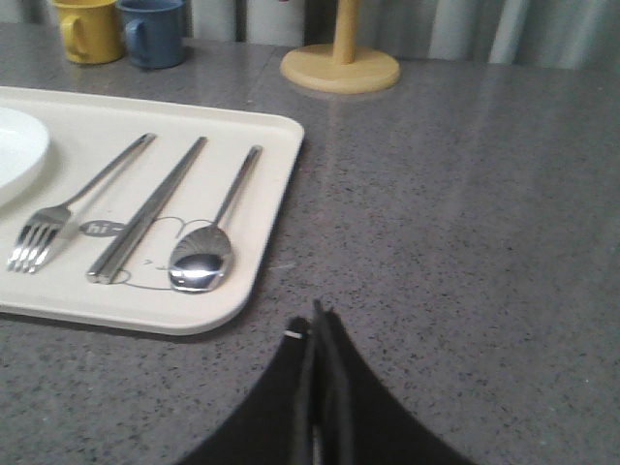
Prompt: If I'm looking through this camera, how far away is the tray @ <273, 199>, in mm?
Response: 362mm

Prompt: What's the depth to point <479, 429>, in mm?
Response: 218mm

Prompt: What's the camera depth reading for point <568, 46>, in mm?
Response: 645mm

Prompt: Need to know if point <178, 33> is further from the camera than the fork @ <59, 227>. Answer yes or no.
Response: Yes

